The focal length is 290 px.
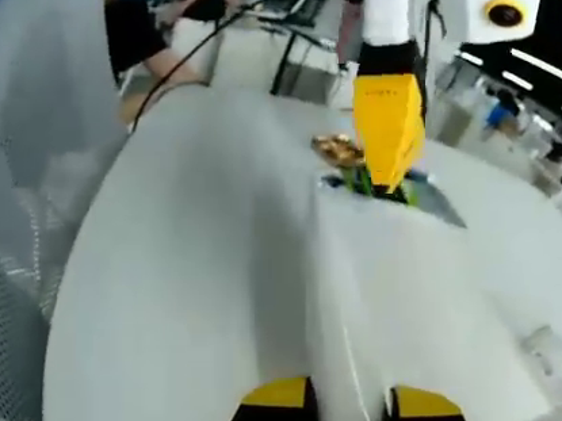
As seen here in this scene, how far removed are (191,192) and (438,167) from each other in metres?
0.408

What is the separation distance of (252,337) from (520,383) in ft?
0.633

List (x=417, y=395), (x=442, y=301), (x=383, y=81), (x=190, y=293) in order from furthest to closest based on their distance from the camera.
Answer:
(x=442, y=301) → (x=190, y=293) → (x=383, y=81) → (x=417, y=395)

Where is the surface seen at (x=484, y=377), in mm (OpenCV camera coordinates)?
(127, 108, 128)

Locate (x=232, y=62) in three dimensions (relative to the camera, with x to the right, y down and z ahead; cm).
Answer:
(-35.4, -92.0, 162.5)

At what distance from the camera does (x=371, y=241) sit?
8.54 inches

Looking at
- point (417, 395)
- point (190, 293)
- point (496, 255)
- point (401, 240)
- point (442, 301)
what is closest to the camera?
point (417, 395)

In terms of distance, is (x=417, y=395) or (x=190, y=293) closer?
(x=417, y=395)

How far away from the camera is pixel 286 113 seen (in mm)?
421

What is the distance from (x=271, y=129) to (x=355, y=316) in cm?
26.3

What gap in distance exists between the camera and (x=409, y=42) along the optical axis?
118mm

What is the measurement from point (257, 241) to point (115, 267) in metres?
0.094

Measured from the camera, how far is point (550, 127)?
2.712 metres

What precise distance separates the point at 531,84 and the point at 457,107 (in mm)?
1874

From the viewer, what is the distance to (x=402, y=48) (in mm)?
119

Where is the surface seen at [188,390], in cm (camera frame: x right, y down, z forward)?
(-4.6, 7.5, 10.4)

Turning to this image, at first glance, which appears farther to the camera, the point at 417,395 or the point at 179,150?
the point at 179,150

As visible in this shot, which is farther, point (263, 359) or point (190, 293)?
point (190, 293)

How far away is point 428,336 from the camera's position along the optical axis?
0.151 m

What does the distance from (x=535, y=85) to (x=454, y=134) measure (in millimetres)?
2063

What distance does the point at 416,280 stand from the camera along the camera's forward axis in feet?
0.629

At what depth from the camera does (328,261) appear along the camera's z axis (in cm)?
18.4

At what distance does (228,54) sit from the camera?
1600mm
